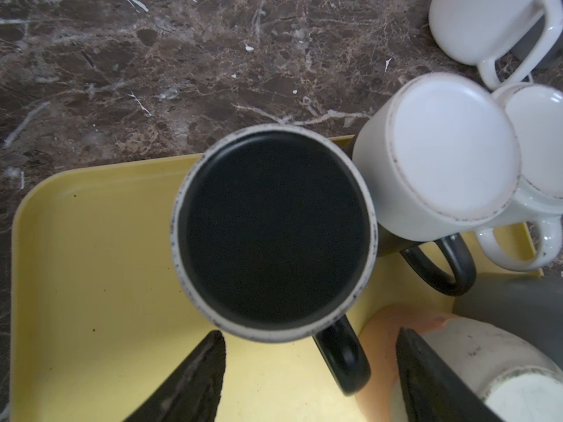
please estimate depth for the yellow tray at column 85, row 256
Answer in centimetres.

16.2 centimeters

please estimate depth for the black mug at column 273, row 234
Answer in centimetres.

9.2 centimeters

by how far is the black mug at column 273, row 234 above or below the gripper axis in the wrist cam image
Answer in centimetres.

3.9 centimeters up

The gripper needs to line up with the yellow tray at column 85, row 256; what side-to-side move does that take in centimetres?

15.3 centimeters left

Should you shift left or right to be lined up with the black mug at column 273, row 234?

left

